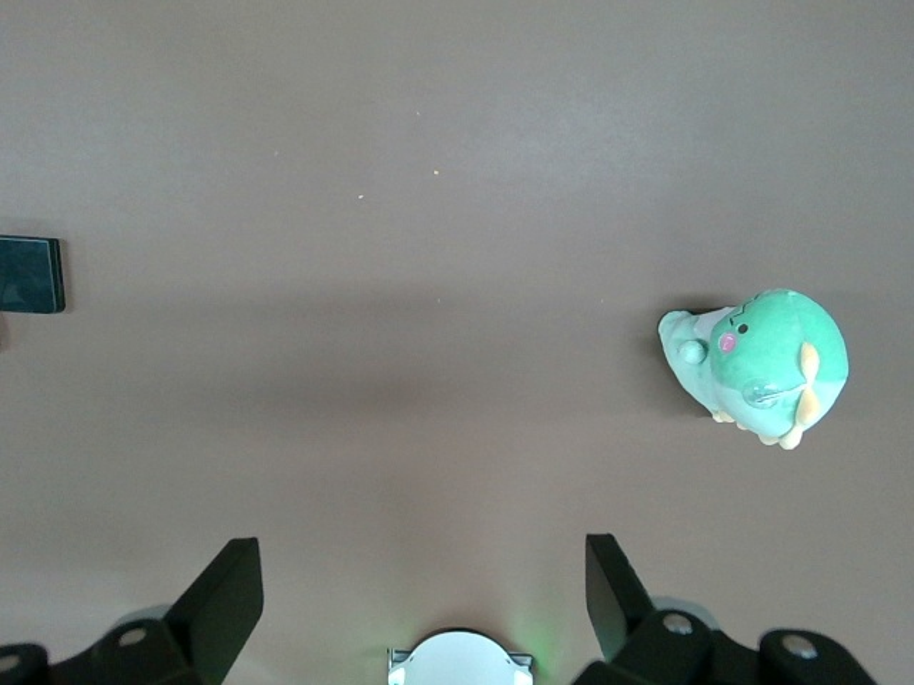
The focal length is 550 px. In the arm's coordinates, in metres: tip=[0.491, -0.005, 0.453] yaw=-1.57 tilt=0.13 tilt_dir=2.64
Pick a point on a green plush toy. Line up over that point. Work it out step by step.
Green plush toy: at (763, 363)
Going straight down, the gripper lands at: (471, 305)
Offset right in the picture ≈ 0.238 m
Offset up in the picture ≈ -0.020 m
Picture right, in the arm's axes = (cos(yaw), sin(yaw)) = (cos(-1.57), sin(-1.57)) = (0.001, -1.000)
Picture up, in the arm's axes = (-sin(yaw), cos(yaw)) = (1.000, 0.001)
Move = offset right × picture right + offset up × picture up = 0.238 × (0.001, -1.000) + (-0.020) × (1.000, 0.001) = (-0.020, -0.238) m
Goal = tip + move = (0.491, -0.005) + (-0.020, -0.238) = (0.471, -0.243) m
Distance to move = √((-0.020)² + (-0.238)²) = 0.239 m
Lined up before the move (within 0.02 m)? 0.239 ≥ 0.02, so no
